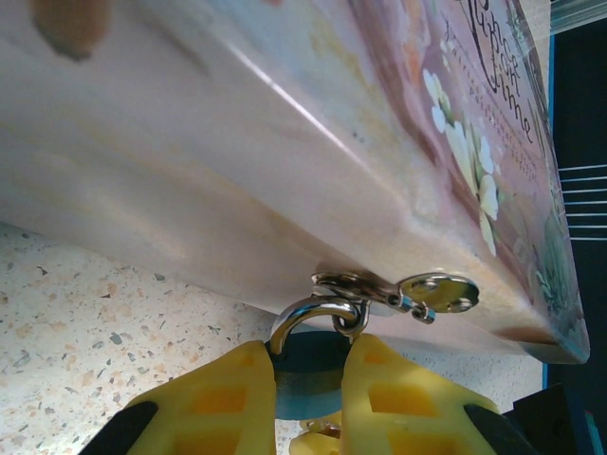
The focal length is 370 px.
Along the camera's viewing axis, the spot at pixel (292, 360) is 3.5 in out.
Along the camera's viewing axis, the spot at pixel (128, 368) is 5.3 in out.
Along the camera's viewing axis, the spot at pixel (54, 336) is 4.7 in out.
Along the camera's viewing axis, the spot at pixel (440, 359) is 12.0 in out.
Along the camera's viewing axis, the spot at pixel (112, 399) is 5.2 in out.
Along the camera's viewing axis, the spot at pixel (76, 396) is 4.9 in out.
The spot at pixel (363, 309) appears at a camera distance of 3.3 in.
